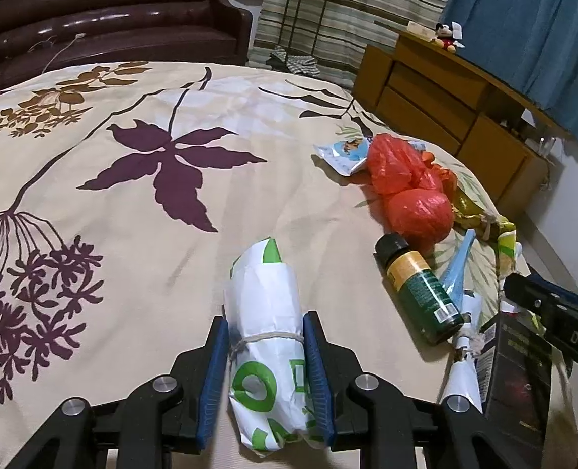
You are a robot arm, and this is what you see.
Give an estimate of the distance between the floral bedspread located at x=59, y=163 and the point at x=287, y=11.
A) 139.5 inches
B) 44.4 inches
C) 95.2 inches
D) 65.0 inches

C) 95.2 inches

Give an estimate of the distance between the point at x=249, y=112 and the dark brown headboard located at x=99, y=17.
A) 50.2 inches
B) 82.1 inches
C) 30.7 inches

B) 82.1 inches

Give an estimate of the distance between the point at x=190, y=78 and the point at x=433, y=427.
A) 17.2 inches
B) 25.9 inches

A) 17.2 inches

